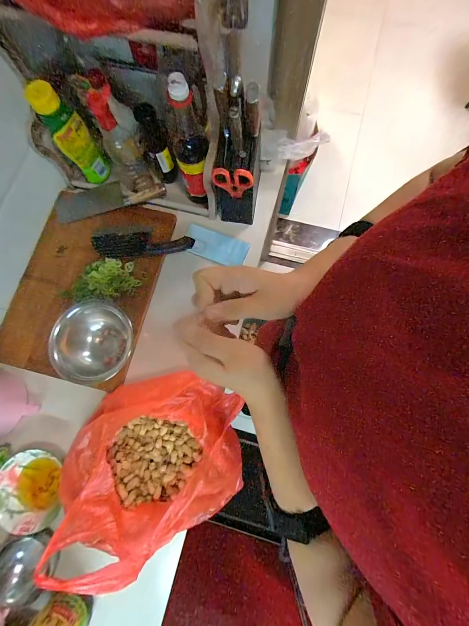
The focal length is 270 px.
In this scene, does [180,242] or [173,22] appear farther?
[180,242]

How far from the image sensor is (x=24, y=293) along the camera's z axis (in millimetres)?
676

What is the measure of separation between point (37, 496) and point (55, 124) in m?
0.809

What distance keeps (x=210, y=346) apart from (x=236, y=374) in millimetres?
37

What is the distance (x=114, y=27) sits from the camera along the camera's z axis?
0.389 meters

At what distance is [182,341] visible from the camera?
0.255m

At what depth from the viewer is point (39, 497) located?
1.837 ft

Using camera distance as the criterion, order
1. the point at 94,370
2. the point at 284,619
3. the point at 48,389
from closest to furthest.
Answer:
the point at 94,370 < the point at 48,389 < the point at 284,619

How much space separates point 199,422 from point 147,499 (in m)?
0.180

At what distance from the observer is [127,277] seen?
0.641m

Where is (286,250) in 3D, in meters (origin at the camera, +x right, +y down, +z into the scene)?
(0.293, -0.351, 1.485)

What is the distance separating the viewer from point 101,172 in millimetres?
709

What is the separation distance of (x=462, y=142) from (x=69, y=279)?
270.1 cm

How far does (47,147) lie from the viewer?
628 mm

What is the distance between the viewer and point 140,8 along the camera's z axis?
36.4 cm

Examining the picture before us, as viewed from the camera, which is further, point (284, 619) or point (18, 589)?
point (284, 619)

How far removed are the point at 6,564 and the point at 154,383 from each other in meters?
0.436

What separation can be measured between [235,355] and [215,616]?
33.19 inches

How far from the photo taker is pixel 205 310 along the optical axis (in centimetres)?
25.9

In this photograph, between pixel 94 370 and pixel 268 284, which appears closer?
pixel 268 284

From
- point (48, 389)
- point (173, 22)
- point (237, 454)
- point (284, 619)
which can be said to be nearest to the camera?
point (173, 22)

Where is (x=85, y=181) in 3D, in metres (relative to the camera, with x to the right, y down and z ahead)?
(-0.405, -0.358, 0.721)

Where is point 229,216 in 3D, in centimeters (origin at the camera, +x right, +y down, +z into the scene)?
(-1.2, -24.2, 67.0)
